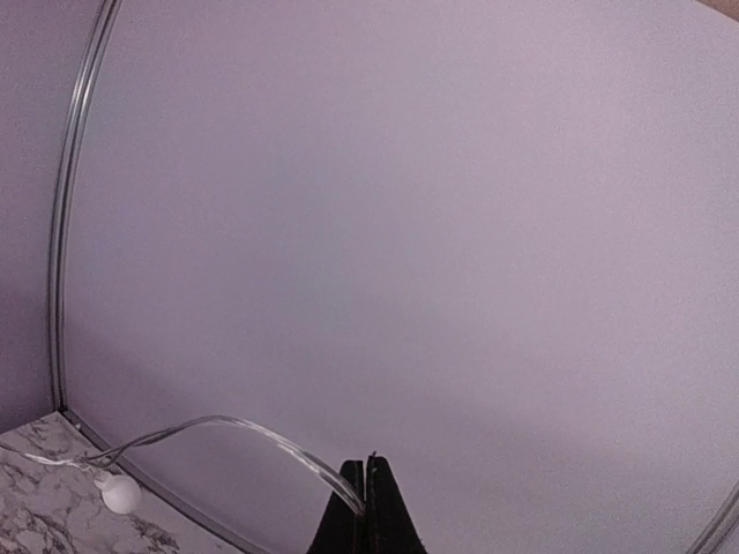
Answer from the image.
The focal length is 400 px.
**Depth estimate for the spot at pixel (458, 518), please. Measure in mm. Leave out the unit.**
441

**Which one's nearer, the spot at pixel (445, 246) or the spot at pixel (136, 111)?**
spot at pixel (445, 246)

**How far is the spot at pixel (445, 246) away from the spot at pixel (442, 509)? Measure in mm. Leave out the unit.**
337

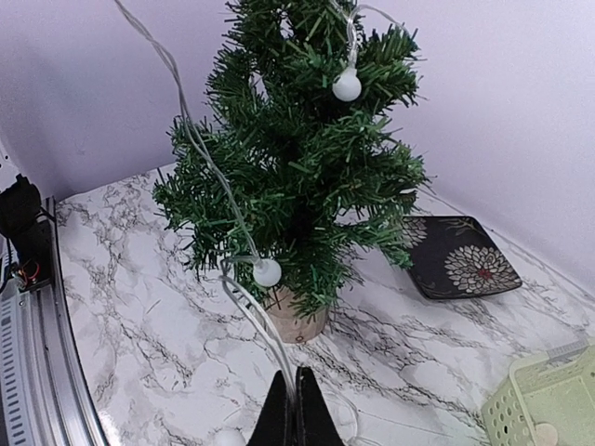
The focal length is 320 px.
**Depth estimate for the spot at pixel (185, 240), please. Measure in mm. Leave out the unit.**
515

**Which one's nearer, the spot at pixel (334, 204) or the spot at pixel (563, 277)?**
spot at pixel (334, 204)

**How far is the spot at pixel (526, 388) away from the spot at pixel (494, 220)? Measure in mm. Leave out the unit.**
405

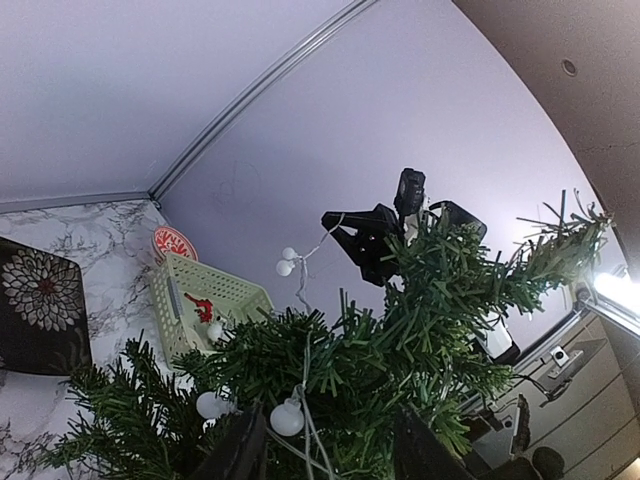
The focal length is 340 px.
**Depth estimate for the spot at pixel (204, 179), please. Measure in mm. Leave out the unit.**
839

**Which one's nearer, the spot at pixel (281, 327) or the spot at pixel (600, 150)?**
spot at pixel (281, 327)

**How far is the spot at pixel (600, 150) away from the spot at pixel (204, 179)? Measure in mm. Leave out the unit.**
2486

